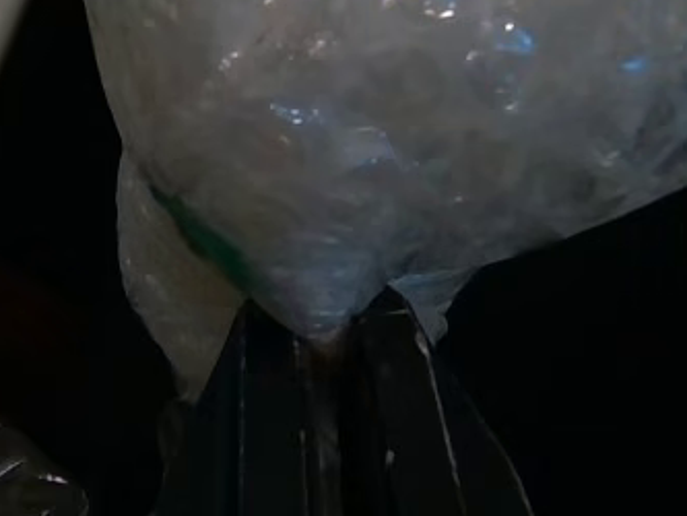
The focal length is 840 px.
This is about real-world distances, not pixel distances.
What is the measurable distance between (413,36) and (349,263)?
0.023 meters

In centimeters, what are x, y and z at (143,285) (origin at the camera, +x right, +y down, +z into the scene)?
(-2.6, 0.4, 10.9)

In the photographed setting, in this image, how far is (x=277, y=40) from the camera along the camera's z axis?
80mm

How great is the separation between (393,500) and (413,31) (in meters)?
0.042

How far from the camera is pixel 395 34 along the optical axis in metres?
0.080

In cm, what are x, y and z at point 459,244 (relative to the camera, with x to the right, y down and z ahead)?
(1.2, -0.2, 9.3)

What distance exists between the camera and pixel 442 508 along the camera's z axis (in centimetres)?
7.4

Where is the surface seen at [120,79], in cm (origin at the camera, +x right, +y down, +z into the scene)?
(-2.4, -1.9, 8.8)

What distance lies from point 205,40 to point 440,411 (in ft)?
0.136

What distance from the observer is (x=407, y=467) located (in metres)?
0.076

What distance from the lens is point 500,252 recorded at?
0.098 metres

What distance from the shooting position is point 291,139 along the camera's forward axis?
3.23 inches

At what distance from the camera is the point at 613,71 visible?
8.6cm

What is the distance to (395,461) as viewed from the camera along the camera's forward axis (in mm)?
76

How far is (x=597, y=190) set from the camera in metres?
0.093

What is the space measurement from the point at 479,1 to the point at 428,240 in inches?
0.98

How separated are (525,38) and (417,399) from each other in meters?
0.036
